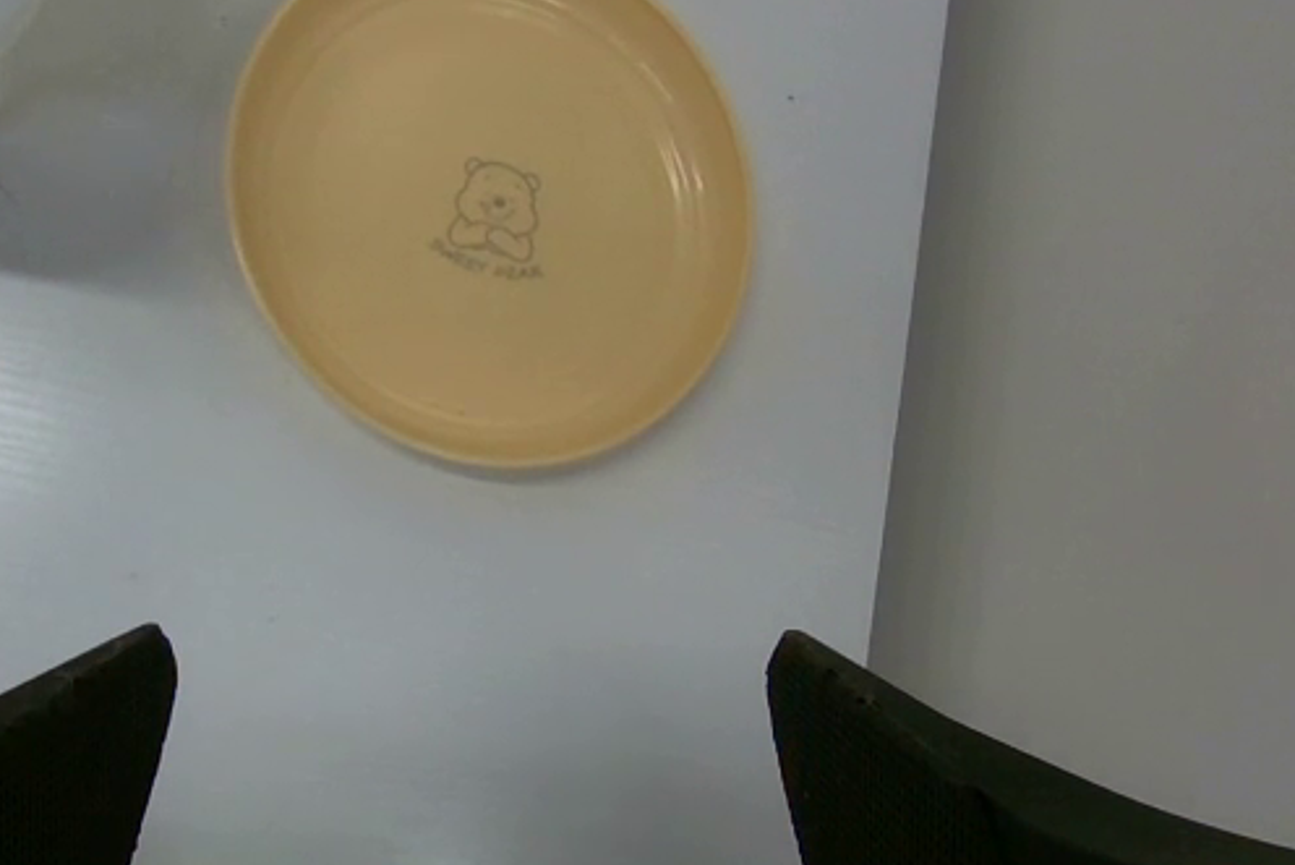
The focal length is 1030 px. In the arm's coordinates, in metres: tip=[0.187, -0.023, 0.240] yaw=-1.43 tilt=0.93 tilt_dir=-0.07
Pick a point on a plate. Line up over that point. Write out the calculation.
Plate: pixel (489, 181)
Going straight down, the gripper lands at: (326, 584)
Gap right in the picture ~ 0.060 m
Gap up in the picture ~ 0.152 m
Picture right, in the arm's axes = (cos(yaw), sin(yaw)) = (cos(-1.43), sin(-1.43)) = (0.140, -0.990)
Picture up, in the arm's axes = (-sin(yaw), cos(yaw)) = (0.990, 0.140)
Move = gap right * picture right + gap up * picture up = 0.060 * (0.140, -0.990) + 0.152 * (0.990, 0.140) = (0.159, -0.038) m
Target = tip + move = (0.187, -0.023) + (0.159, -0.038) = (0.346, -0.061) m
Length of the move = sqrt(0.159**2 + (-0.038)**2) = 0.163 m
Lined up before moving (within 0.02 m)? 0.163 >= 0.02, so no
